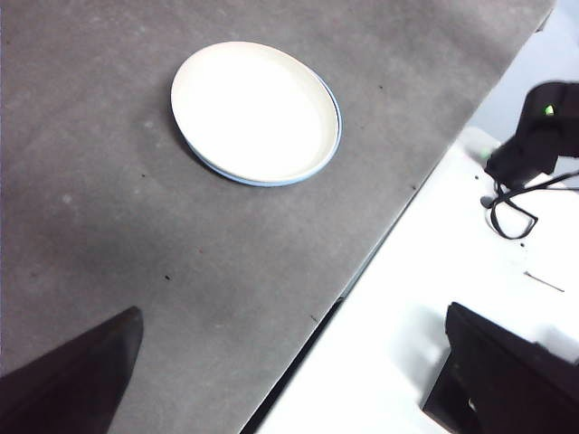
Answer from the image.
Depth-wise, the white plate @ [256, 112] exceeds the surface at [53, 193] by 8.7 centimetres.
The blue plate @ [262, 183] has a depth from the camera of 47.4 centimetres.
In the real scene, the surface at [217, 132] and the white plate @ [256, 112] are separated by 6.0 centimetres, point to point.
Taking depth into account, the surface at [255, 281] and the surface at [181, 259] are 8.1 centimetres apart.
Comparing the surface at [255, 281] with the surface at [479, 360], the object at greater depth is the surface at [255, 281].
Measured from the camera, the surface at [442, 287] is 48.1 centimetres away.
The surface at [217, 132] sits 49.5 centimetres from the camera.
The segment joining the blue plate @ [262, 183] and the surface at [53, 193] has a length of 22.0 centimetres.
